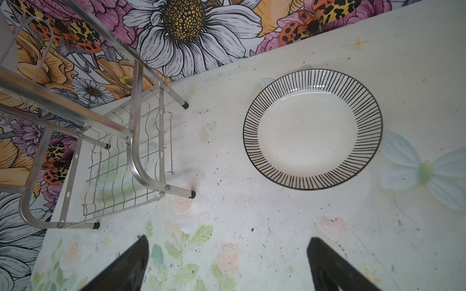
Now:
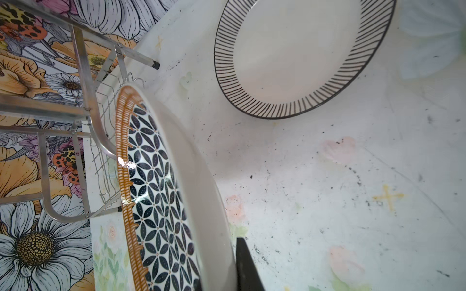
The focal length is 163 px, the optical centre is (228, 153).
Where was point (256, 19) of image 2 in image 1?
[281, 106]
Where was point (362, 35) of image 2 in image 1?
[358, 149]
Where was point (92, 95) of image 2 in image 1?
[138, 120]
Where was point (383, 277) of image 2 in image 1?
out of view
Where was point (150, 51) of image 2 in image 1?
[182, 92]
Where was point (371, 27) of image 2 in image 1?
[364, 146]
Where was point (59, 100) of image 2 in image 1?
[73, 98]
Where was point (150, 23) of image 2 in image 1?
[190, 73]
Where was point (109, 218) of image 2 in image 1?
[76, 233]
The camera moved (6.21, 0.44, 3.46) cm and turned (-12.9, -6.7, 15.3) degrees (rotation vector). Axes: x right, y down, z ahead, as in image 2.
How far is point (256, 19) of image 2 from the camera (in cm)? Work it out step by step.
In image 1: (281, 106)
Lens distortion: small, but non-square pixels can throw off triangulation
Depth: about 24.4 cm
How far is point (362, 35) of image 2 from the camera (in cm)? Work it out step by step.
In image 1: (358, 149)
Lens distortion: small, but non-square pixels can throw off triangulation
Depth: about 17.0 cm
